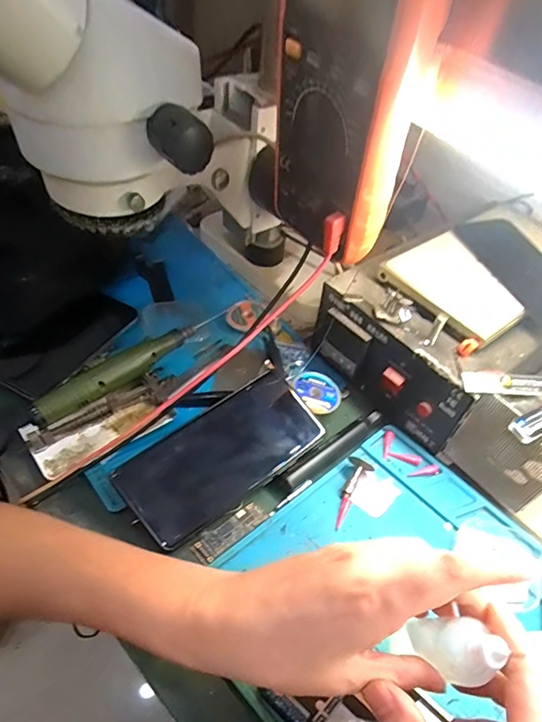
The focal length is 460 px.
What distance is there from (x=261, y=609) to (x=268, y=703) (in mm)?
108

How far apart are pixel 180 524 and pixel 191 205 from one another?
447mm

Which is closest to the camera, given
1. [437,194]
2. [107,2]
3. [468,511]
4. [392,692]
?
[392,692]

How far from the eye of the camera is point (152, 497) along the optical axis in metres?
0.336

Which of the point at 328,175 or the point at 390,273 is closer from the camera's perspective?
the point at 328,175

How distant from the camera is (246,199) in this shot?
1.538 feet

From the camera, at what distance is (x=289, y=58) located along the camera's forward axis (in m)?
0.319

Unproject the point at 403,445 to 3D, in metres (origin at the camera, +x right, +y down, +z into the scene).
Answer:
(0.119, 0.083, 0.404)

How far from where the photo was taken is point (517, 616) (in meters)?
0.289

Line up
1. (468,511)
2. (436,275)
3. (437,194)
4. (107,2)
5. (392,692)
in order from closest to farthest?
(392,692), (107,2), (468,511), (436,275), (437,194)

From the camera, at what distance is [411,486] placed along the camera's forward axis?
0.378 m

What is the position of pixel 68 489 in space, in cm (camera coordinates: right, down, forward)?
(-15.6, 10.5, 34.7)

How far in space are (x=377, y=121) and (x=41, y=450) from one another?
323 mm

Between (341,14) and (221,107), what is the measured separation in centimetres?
20.6

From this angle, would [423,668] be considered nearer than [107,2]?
Yes

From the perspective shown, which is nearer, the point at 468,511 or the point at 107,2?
the point at 107,2

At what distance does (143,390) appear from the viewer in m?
0.412

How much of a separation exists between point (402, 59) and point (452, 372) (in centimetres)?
19.1

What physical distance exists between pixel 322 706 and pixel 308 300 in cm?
39.6

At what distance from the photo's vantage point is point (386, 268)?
41.8cm

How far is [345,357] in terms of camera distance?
432mm

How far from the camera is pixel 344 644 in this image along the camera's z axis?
182 millimetres

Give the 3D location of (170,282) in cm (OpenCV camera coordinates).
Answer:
(-10.7, -6.9, 53.9)
